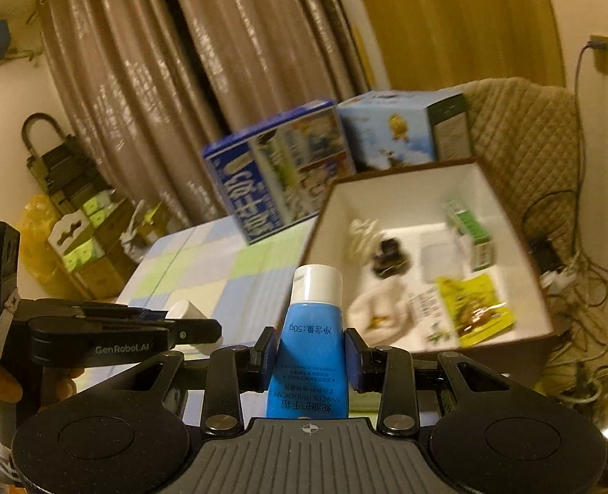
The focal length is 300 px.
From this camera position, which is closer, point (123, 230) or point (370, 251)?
point (370, 251)

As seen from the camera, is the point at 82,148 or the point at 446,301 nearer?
the point at 446,301

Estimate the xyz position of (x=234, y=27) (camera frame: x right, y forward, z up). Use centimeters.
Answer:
(-35.3, 122.2, 111.5)

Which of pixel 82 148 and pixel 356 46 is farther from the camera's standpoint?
pixel 82 148

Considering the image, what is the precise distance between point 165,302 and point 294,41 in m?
1.33

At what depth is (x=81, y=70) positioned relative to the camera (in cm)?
132.7

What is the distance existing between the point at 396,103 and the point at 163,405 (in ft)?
1.84

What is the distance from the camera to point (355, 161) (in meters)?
0.68

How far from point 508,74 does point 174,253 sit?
977 millimetres

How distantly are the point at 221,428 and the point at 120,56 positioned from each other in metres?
2.05

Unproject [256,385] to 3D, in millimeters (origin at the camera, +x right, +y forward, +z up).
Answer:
(-17, 96, -47)

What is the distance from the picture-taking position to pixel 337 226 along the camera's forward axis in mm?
482

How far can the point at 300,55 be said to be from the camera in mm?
1294

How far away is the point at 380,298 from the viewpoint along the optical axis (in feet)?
1.13

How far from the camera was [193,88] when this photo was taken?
1385 millimetres

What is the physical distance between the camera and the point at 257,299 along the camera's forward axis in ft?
1.67

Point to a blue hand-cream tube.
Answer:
[311, 347]

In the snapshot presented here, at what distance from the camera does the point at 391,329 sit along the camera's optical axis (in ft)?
1.14
